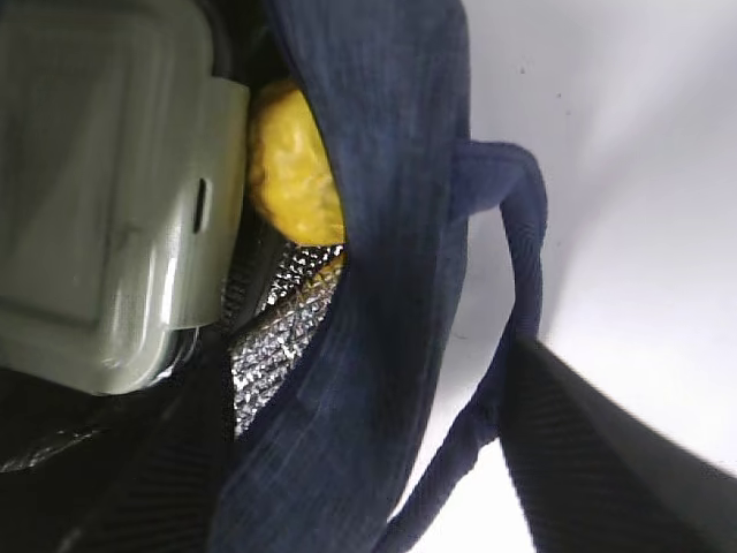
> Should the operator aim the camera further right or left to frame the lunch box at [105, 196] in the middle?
left
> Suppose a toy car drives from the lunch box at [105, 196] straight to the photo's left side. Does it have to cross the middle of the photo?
no
